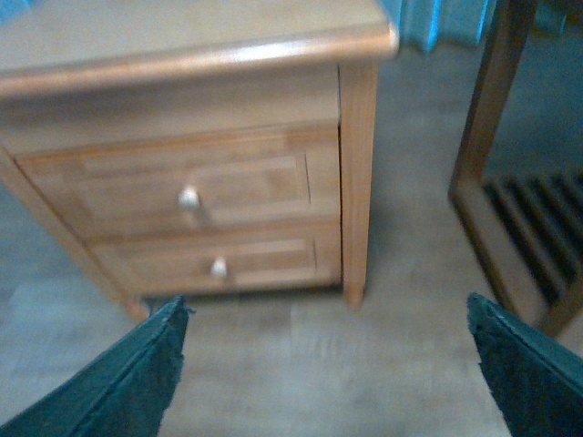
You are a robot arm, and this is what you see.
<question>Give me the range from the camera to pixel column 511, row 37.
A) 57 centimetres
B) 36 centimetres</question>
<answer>A</answer>
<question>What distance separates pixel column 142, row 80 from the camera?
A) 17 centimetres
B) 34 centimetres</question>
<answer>B</answer>
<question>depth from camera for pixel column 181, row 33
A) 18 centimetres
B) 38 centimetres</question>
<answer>B</answer>
